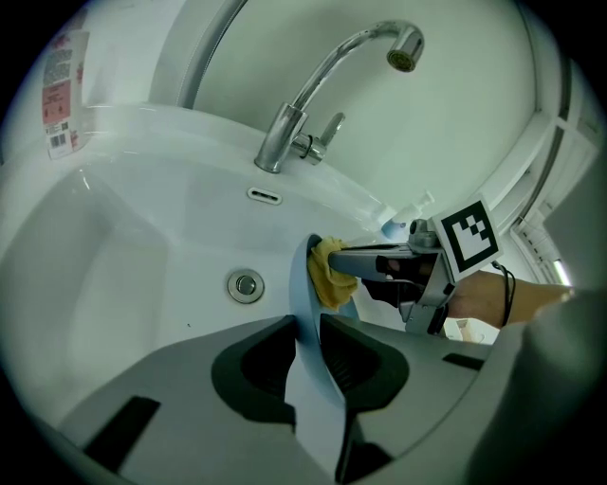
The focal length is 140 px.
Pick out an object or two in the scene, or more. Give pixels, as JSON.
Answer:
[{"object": "sink", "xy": [114, 236]}]

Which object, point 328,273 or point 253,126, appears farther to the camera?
point 253,126

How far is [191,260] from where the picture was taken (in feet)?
0.65

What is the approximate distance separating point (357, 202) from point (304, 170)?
181 millimetres

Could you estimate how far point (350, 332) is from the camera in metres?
0.07

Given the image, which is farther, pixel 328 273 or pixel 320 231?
pixel 320 231

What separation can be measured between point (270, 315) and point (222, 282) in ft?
0.32

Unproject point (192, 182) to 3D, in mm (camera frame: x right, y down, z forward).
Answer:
(-155, -85, 156)

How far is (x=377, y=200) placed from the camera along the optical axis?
15.93 inches

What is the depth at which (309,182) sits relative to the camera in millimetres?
279

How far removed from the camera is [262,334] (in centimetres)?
6.9

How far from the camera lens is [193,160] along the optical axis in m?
0.14

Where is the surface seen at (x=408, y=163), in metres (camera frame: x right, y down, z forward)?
(0.409, -0.325, 0.459)

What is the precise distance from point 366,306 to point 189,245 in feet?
1.25

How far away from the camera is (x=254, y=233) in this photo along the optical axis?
0.24 metres

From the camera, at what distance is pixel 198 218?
192 millimetres

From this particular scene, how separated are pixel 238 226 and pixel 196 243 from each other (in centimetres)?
8.0

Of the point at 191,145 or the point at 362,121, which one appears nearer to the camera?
the point at 191,145
